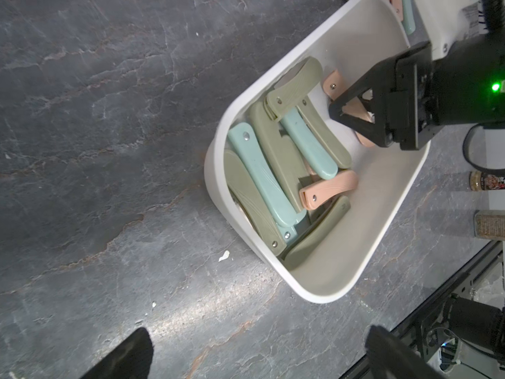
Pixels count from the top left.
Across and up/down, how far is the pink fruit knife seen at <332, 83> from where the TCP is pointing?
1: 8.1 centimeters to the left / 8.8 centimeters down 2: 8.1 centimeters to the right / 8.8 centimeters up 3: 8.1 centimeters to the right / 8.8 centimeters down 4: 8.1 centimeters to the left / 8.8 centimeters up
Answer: 2
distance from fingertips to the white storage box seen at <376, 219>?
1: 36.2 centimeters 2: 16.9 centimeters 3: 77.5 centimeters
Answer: 2
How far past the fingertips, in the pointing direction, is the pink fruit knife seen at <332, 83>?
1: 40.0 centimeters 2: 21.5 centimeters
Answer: 2
